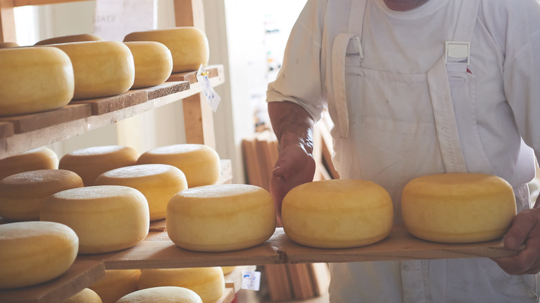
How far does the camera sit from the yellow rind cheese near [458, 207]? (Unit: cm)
That's 170.0cm.

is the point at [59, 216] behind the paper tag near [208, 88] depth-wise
no

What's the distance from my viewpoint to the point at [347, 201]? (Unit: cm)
About 171.5cm.

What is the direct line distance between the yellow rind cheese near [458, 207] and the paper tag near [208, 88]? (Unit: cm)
Looks like 77.3cm.

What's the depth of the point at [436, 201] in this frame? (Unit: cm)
It's about 171.4cm away.

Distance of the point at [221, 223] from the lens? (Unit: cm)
Around 171.9cm.

